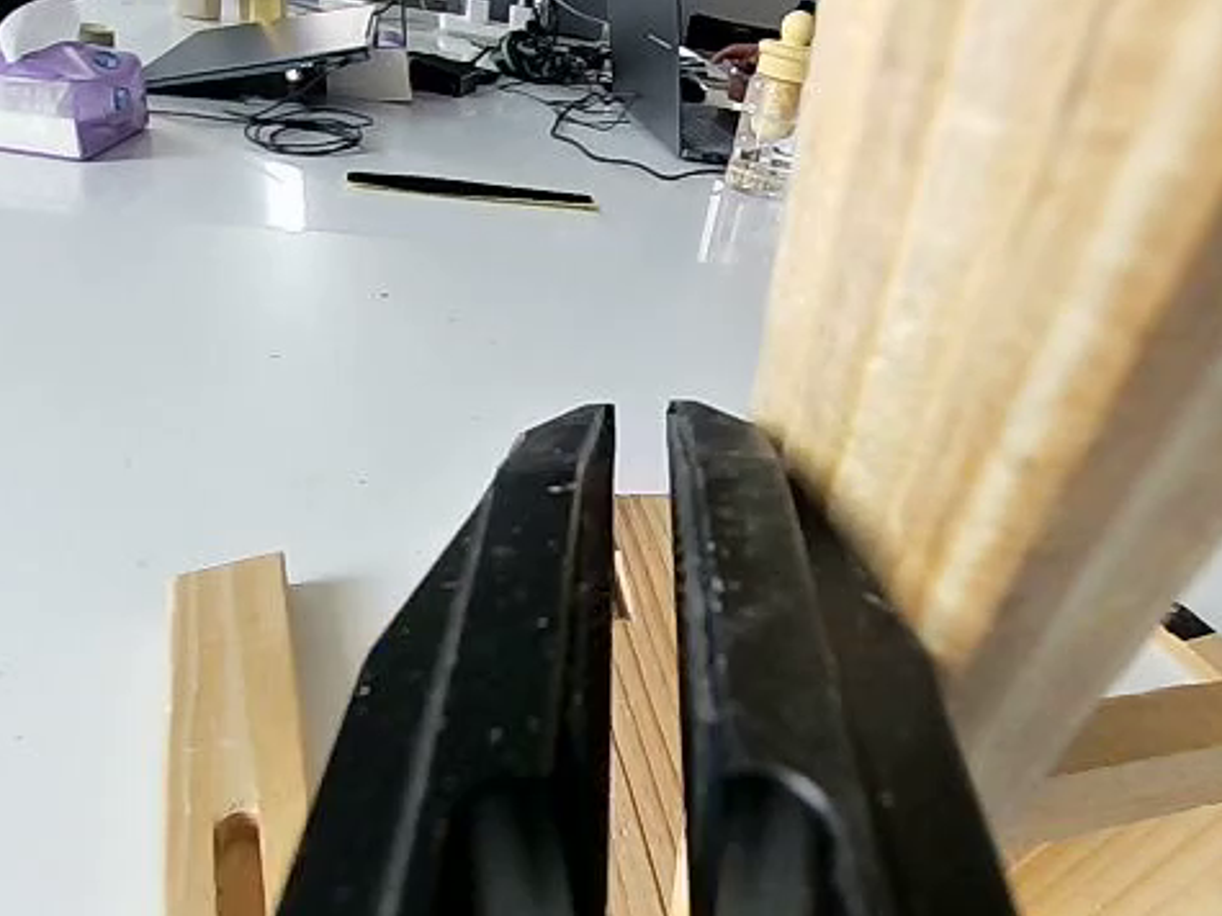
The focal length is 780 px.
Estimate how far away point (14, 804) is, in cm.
20.5
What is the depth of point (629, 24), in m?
1.018
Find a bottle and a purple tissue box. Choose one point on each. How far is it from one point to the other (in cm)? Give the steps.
Bottle: at (762, 150), depth ≈ 83.6 cm
Purple tissue box: at (70, 99), depth ≈ 57.3 cm
Difference across the image ≈ 55.7 cm
Depth difference = 83.6 − 57.3 = 26.3 cm
Distance = √(difference across the image² + depth difference²) = √(55.7² + 26.3²) = 61.6 cm
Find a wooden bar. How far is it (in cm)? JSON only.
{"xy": [1099, 227], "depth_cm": 5.5}
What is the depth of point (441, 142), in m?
0.810
